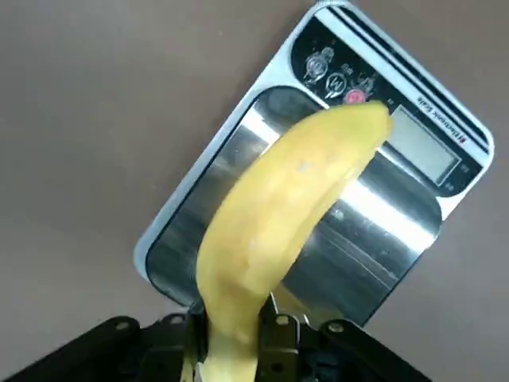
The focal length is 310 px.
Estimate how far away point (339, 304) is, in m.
0.192
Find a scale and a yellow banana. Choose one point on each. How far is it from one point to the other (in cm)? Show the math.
Scale: pixel (413, 144), depth ≈ 18.2 cm
Yellow banana: pixel (279, 231), depth ≈ 12.6 cm
Offset in the image plane ≈ 9.5 cm
Depth offset = 18.2 − 12.6 = 5.6 cm
Distance = √(offset in the image plane² + depth offset²) = √(9.5² + 5.6²) = 11.0 cm
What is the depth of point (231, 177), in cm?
18.0
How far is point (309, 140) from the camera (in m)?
0.127
